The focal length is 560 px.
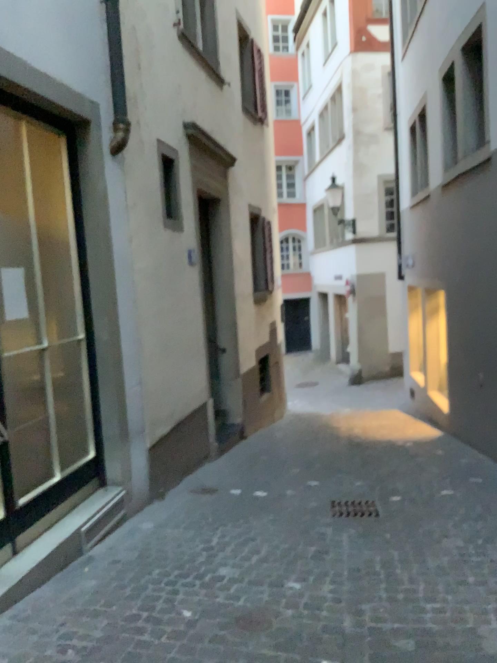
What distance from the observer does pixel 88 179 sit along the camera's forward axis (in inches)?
152

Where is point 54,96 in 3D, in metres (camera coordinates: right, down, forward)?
(-1.12, -1.32, 3.22)

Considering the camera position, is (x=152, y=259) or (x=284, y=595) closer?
(x=284, y=595)

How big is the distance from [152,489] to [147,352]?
109 centimetres

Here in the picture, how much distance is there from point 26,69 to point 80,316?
65.1 inches

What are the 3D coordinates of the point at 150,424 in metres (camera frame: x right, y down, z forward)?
(-0.80, 0.83, 4.59)

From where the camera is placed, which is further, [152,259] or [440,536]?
[152,259]

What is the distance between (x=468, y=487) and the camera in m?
4.59

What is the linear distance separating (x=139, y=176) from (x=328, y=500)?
9.80 ft

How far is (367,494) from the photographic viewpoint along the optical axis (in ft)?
14.9

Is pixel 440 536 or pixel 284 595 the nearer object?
pixel 284 595

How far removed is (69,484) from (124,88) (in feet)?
9.66

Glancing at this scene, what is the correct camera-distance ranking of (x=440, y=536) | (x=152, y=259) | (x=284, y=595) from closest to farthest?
1. (x=284, y=595)
2. (x=440, y=536)
3. (x=152, y=259)

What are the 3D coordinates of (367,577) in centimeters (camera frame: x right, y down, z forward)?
(66, 138, 305)

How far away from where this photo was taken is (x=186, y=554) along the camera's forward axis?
3.37m

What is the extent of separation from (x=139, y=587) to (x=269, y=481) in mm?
2115

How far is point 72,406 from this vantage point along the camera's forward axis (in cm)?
375

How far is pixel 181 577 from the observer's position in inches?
120

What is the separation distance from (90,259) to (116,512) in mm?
1774

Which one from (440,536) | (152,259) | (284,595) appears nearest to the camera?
(284,595)

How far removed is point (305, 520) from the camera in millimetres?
3971

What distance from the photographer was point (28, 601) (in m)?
2.78

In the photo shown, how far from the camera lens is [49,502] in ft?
11.0
